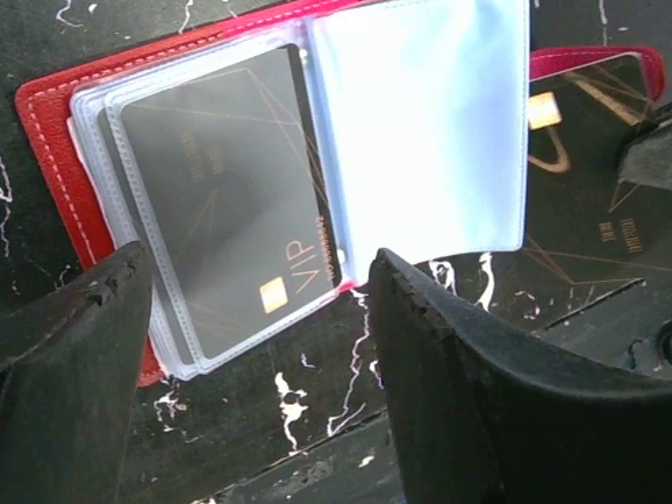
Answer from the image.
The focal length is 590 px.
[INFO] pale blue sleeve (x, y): (422, 124)
